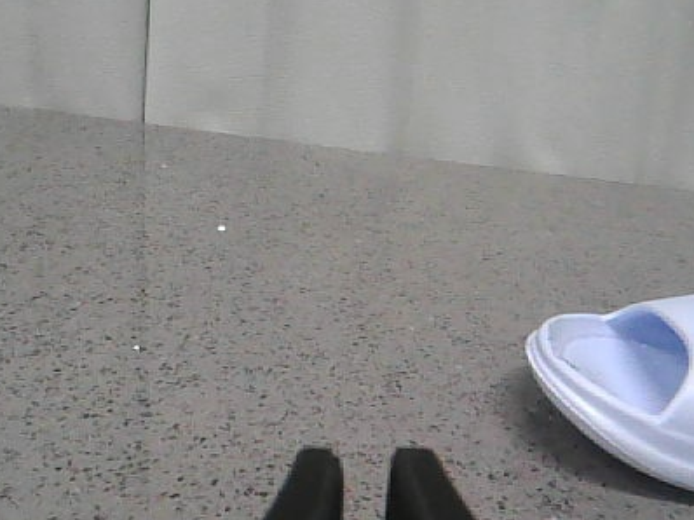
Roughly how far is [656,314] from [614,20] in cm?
34.4

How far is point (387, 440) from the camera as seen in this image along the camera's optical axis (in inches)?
11.43

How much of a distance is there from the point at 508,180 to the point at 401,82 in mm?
104

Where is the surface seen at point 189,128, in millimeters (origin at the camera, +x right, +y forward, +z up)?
(-114, 626, 95)

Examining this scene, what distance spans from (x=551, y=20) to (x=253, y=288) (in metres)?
0.332

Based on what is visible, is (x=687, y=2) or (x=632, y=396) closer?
(x=632, y=396)

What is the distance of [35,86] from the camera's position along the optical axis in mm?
615

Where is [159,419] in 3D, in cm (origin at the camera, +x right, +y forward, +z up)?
(-6.2, 28.8, -5.3)

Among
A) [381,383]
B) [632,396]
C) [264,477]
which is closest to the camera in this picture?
[264,477]

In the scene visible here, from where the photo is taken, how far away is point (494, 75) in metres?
0.615

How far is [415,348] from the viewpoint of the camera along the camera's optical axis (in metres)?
0.355

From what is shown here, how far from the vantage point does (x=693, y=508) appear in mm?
274

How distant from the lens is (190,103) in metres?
0.618

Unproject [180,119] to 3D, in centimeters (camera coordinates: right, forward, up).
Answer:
(-11.9, 62.2, 10.1)

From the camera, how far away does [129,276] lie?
38.8 cm

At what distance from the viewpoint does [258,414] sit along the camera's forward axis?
296 mm

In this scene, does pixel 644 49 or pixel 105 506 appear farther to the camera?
pixel 644 49

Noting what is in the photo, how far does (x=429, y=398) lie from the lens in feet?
1.045

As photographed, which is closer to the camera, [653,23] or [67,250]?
[67,250]

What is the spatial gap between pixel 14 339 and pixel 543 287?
0.816ft

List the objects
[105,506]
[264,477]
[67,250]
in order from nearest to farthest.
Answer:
[105,506] < [264,477] < [67,250]

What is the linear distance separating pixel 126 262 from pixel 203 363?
0.099 m
